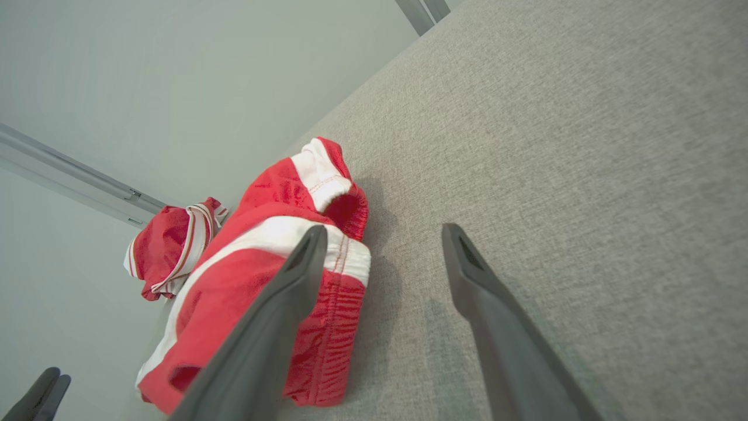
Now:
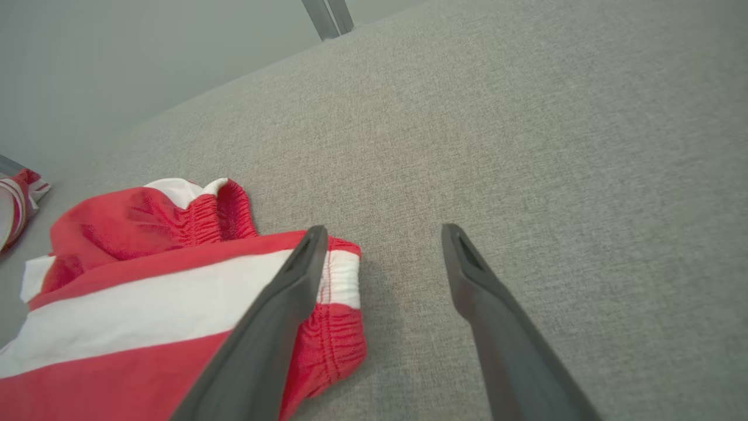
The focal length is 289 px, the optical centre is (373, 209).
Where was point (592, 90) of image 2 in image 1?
out of view
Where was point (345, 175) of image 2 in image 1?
[542, 74]
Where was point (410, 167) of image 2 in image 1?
[637, 31]
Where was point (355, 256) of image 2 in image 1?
moved
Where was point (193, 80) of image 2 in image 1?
[317, 116]
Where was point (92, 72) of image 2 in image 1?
[242, 129]
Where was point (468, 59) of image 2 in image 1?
out of view
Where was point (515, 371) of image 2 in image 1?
on the gripper
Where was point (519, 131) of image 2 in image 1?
out of view
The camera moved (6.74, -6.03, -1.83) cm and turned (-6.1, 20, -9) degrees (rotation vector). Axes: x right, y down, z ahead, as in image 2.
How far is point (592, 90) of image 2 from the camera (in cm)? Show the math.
Same point in image 1: out of view, so can't triangulate
Estimated depth ≈ 17.3 cm
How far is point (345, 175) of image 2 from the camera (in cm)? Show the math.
Same point in image 1: (542, 74)
Lens distortion: small
With the camera's turn undone = (542, 74) rotated by (6.1, -20, 9) degrees = (449, 75)
Shift in x = 449 − 345 = 104 px
Pixels from centre = 449 − 373 = 76 px
Depth = (focal length × move right − pixels from centre × move ahead) / shift = (289 × 6.74 − 76 × (-1.83)) / 104 = (1947.86 − (-139.08)) / 104 = 2086.94 / 104 = 20.1 cm
